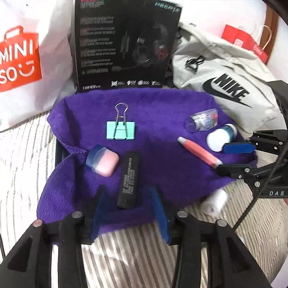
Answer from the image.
Input: distance camera point <226, 93>
Use cm. Digits only.
Output: 27.7
Input: distance camera the black stick located at <128, 180>
Use cm. Digits only.
Output: 15.8
Input: distance camera the blue lid located at <93, 155>
Use cm. Digits only.
Output: 15.9
Input: distance camera the purple towel located at <153, 106>
Use cm. Digits only.
Output: 26.9
Input: distance camera the black box located at <125, 44>
Use cm. Digits only.
Output: 21.8
Input: distance camera the grey bag located at <229, 89>
Use cm. Digits only.
Output: 26.8
